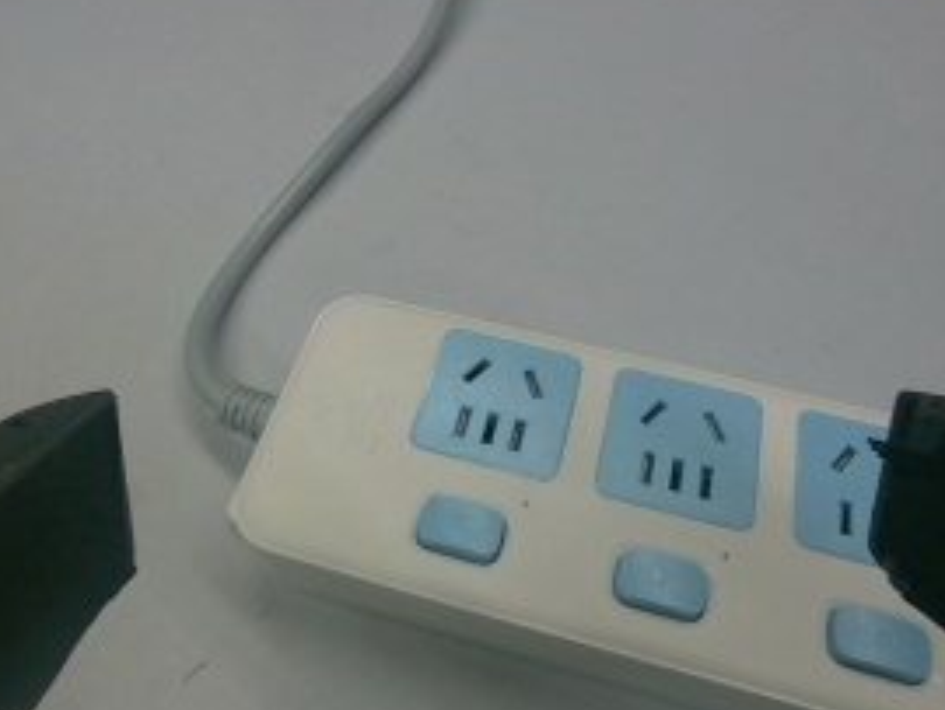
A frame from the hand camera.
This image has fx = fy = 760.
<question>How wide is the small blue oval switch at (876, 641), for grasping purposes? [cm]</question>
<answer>approximately 1.2 cm</answer>
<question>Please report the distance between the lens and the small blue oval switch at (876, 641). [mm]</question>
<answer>approximately 145 mm</answer>
